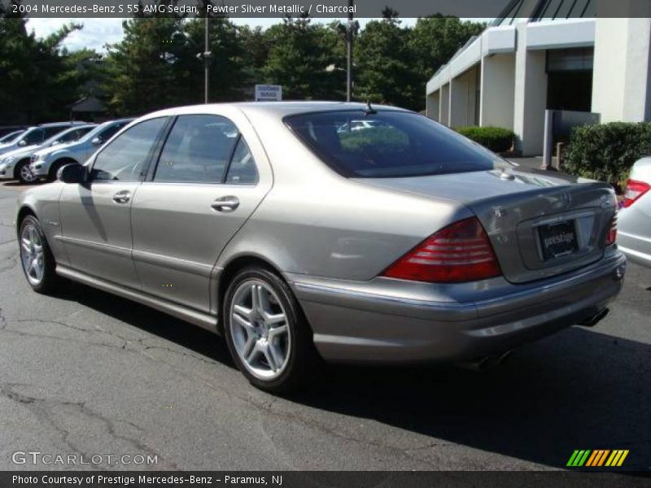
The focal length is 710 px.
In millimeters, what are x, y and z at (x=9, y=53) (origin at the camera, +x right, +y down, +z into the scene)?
(-17732, -10703, 39688)

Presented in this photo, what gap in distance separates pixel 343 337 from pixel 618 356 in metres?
2.11

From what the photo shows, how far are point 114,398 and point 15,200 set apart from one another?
12166 millimetres

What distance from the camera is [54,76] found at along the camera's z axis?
43.2 meters

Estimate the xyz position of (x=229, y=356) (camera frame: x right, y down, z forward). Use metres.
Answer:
(-0.64, 0.75, 4.73)

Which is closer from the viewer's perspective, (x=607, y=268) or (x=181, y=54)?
(x=607, y=268)

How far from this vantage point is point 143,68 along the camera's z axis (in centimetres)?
4728

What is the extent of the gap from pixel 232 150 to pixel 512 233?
5.97ft

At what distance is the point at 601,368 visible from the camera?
435 cm

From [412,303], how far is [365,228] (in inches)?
17.2

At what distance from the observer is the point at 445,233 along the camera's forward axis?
10.5 ft

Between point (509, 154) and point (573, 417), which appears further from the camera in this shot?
point (509, 154)

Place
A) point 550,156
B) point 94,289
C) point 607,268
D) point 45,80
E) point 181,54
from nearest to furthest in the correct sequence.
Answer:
point 607,268, point 94,289, point 550,156, point 45,80, point 181,54

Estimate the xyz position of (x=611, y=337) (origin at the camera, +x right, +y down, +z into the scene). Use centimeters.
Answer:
(202, 66, 499)

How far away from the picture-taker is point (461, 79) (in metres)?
38.2

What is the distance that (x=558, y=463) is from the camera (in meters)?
3.21

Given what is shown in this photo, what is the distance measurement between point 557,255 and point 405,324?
0.92 m

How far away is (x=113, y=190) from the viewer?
5.08 meters

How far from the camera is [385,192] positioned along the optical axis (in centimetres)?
346

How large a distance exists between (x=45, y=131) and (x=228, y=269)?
20.2 metres

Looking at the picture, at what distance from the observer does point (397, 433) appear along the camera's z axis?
11.7 ft

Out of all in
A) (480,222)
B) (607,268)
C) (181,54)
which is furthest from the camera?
(181,54)

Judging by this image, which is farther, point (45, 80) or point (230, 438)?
point (45, 80)
